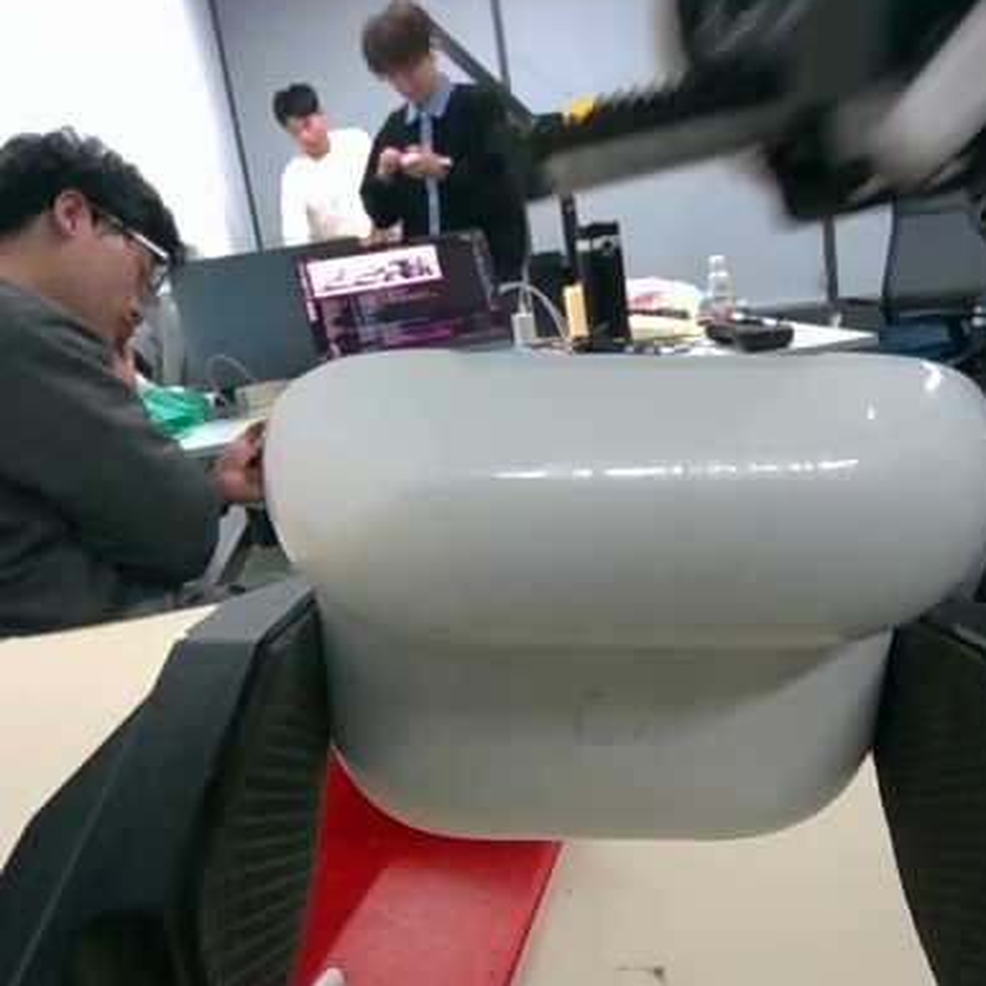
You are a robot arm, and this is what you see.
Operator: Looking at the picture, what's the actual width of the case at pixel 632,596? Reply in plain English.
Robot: It measures about 49 millimetres.
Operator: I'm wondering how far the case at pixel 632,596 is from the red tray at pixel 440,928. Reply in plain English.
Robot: It comes to 238 millimetres.
